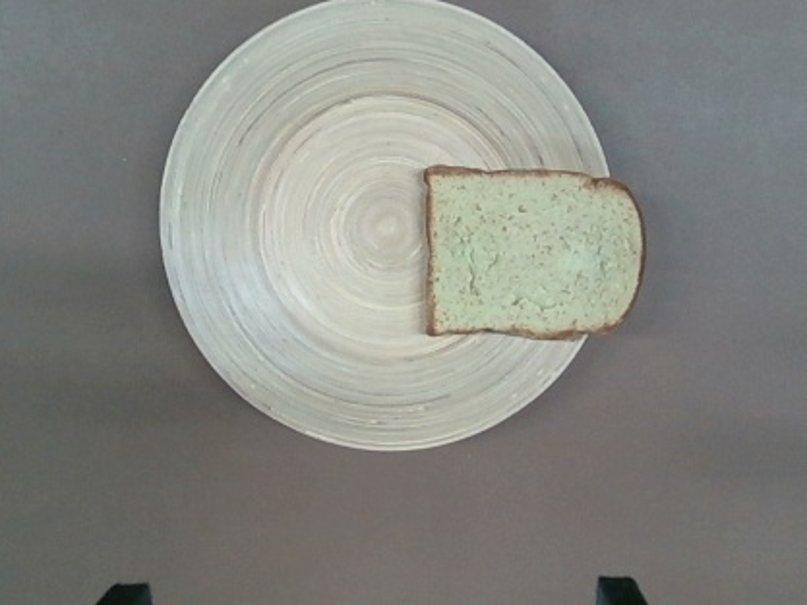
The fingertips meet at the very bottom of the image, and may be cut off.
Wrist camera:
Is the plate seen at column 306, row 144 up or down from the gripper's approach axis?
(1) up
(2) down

1

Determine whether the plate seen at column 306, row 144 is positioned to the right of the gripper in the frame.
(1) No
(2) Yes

1

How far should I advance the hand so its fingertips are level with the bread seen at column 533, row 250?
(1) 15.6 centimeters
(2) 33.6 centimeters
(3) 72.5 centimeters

2

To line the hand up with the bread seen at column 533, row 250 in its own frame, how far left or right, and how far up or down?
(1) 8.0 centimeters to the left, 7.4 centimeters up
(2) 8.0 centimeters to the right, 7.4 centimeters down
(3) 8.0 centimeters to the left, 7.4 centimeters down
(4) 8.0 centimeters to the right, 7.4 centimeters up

4

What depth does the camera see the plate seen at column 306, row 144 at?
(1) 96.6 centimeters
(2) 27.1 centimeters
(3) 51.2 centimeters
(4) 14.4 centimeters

3

